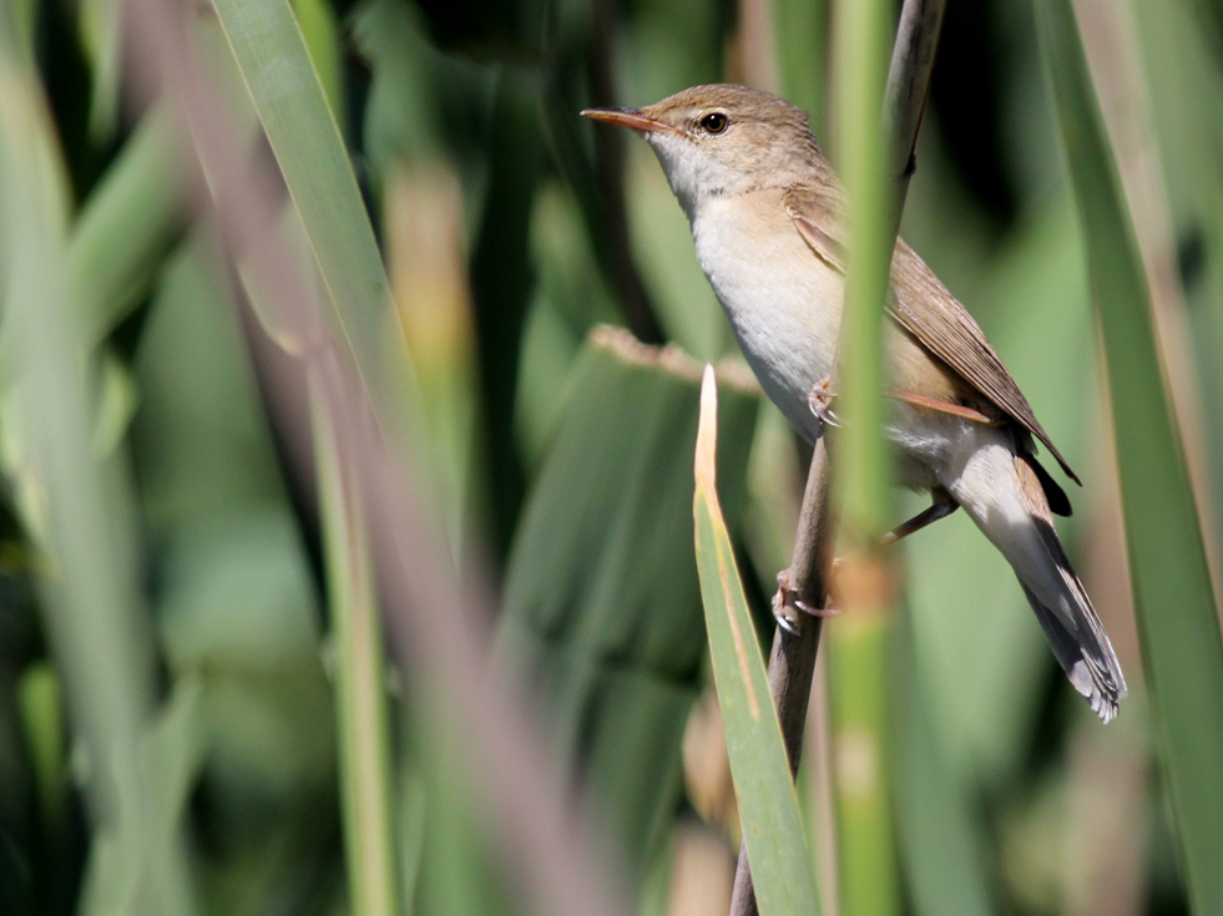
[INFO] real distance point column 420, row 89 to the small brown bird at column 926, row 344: 10.1 centimeters.
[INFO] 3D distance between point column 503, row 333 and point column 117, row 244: 5.7 centimeters.
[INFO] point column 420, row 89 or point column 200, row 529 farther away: Point column 200, row 529.
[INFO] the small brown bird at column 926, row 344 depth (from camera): 32.6 centimeters.
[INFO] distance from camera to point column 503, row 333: 30.7 centimeters.
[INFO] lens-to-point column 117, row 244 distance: 30.9 centimeters.
